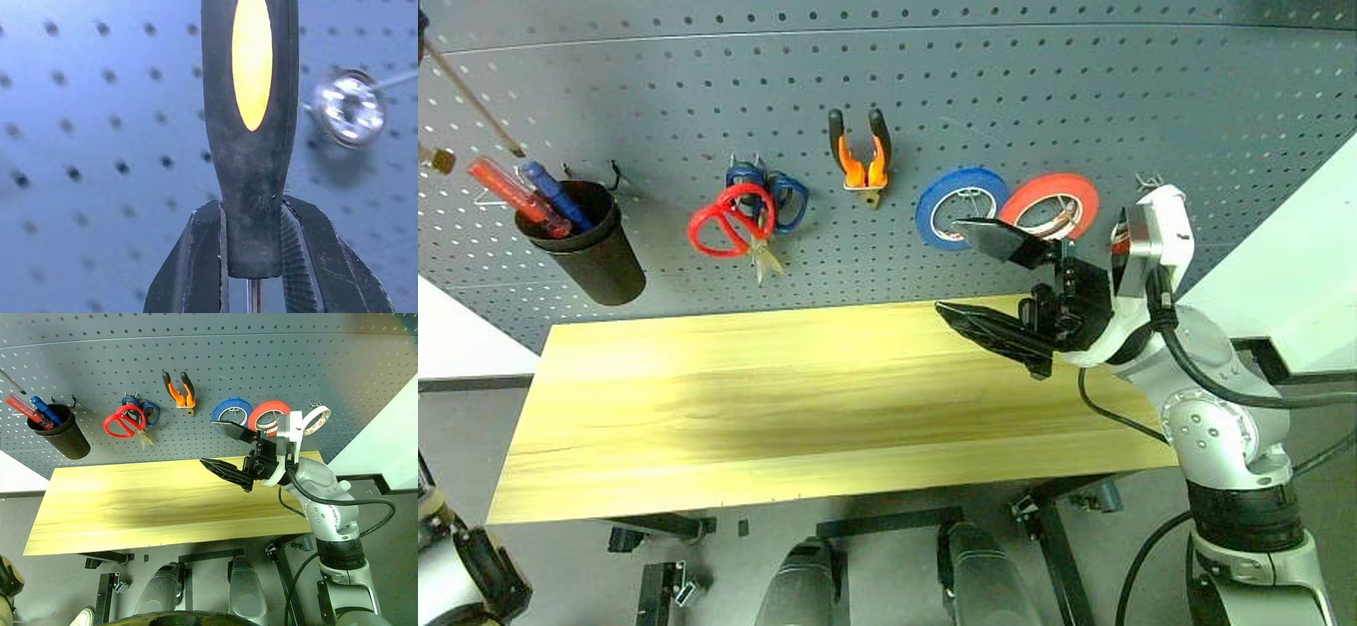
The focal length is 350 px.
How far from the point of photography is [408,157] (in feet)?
0.85

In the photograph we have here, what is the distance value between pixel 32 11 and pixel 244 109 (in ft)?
0.50

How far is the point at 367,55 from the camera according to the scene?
0.24 m

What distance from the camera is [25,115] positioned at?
0.18 metres

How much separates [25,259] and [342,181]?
202 mm

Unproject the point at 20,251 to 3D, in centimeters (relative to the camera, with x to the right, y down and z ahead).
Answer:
(-9.8, 5.0, 17.9)

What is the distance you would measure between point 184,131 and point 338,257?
14.5 cm

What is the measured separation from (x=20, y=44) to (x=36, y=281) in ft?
0.41

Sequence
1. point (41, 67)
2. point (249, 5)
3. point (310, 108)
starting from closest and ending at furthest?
point (249, 5), point (41, 67), point (310, 108)

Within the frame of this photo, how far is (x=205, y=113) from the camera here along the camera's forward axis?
92 mm

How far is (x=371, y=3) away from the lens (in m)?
0.24

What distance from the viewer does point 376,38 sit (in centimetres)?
24.8

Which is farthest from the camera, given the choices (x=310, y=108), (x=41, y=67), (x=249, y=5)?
(x=310, y=108)

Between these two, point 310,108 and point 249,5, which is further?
point 310,108

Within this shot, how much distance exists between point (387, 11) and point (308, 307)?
0.25 metres

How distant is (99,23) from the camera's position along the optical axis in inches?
7.59

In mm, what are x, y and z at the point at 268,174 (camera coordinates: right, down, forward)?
(15, 5, 87)

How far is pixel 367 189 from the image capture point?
245mm

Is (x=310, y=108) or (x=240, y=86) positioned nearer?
(x=240, y=86)

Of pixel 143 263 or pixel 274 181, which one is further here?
pixel 143 263

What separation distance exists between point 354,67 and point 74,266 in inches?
8.62

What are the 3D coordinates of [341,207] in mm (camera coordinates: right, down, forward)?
(92, 36, 238)

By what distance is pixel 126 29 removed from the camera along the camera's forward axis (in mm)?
196
